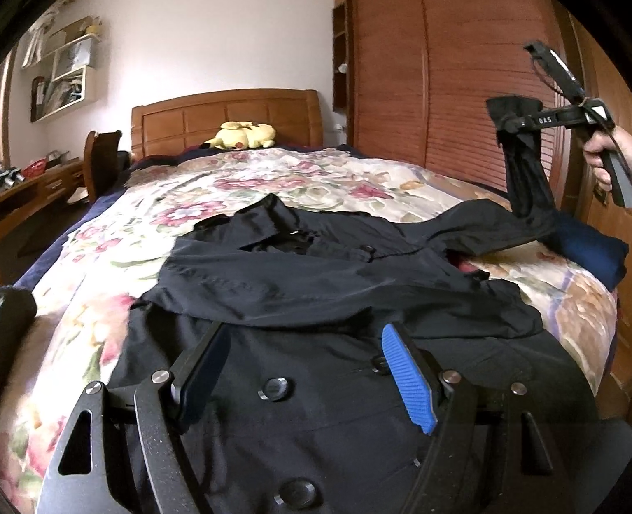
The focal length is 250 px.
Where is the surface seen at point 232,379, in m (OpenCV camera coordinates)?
(-0.069, 0.102, 0.189)

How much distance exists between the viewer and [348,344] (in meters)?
0.227

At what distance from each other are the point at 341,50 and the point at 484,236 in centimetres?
185.1

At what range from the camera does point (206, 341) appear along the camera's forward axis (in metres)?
0.087

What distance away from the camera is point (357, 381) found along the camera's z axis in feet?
0.606

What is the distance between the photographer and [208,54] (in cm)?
126.7

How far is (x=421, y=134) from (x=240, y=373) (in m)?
1.294

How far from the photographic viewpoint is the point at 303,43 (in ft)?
4.765

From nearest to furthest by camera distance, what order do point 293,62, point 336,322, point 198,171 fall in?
point 336,322, point 198,171, point 293,62

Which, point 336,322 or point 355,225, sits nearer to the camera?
point 336,322

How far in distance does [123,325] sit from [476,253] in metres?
0.568

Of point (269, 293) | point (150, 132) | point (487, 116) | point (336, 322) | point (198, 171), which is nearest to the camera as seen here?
point (336, 322)

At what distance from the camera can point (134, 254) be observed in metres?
0.393

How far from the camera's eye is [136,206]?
0.684 meters

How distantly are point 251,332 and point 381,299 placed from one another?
0.440 ft

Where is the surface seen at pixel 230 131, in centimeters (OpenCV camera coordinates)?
(-53.3, -80.0, 142.1)

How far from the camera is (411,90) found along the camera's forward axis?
3.448 feet

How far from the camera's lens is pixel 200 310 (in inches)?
9.95

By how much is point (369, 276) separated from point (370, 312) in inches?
3.71

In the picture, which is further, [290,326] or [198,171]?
[198,171]

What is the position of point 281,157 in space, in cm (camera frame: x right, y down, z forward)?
(-19.2, -56.6, 136.5)

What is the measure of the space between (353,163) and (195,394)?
1.169m

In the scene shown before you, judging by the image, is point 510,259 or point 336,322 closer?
point 336,322
